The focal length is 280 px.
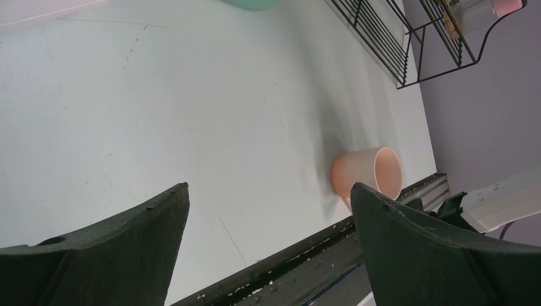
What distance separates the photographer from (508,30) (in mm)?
649

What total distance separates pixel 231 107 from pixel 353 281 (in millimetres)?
361

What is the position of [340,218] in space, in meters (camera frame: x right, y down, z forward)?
(0.120, 0.116, 0.483)

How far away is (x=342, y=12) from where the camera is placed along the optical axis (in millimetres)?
558

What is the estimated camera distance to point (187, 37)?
339mm

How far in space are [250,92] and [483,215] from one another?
432mm

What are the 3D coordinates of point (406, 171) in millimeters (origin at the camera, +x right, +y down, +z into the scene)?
(322, 44, 659)

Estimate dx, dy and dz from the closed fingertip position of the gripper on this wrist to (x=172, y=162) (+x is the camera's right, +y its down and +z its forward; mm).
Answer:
(-111, -9, 159)

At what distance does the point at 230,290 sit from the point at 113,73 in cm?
28.0

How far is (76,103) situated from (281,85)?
27.2 centimetres

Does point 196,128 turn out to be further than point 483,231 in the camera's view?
No

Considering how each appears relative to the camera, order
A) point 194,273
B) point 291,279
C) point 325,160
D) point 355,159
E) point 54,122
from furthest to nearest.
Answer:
point 325,160
point 355,159
point 291,279
point 194,273
point 54,122

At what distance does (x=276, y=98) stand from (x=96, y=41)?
0.237m

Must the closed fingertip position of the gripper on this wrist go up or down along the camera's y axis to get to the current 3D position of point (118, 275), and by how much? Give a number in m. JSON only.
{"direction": "down", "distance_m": 0.018}

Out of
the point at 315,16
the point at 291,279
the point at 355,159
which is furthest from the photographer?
the point at 315,16

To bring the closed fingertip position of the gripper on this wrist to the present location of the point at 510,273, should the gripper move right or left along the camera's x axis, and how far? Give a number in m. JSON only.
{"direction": "right", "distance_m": 0.046}

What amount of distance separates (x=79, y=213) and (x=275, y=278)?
0.822 feet

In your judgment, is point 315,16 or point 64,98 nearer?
point 64,98

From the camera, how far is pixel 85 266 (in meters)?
0.067

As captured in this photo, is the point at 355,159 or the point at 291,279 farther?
the point at 355,159

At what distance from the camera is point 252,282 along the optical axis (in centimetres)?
35.6

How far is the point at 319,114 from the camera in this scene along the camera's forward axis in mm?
480

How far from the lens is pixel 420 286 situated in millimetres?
80

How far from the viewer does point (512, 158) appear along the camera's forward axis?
68.4cm

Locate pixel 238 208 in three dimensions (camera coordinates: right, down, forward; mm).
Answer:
(-44, 72, 355)

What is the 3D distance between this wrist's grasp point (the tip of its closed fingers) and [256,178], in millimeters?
231

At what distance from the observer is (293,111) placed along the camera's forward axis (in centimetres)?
43.9
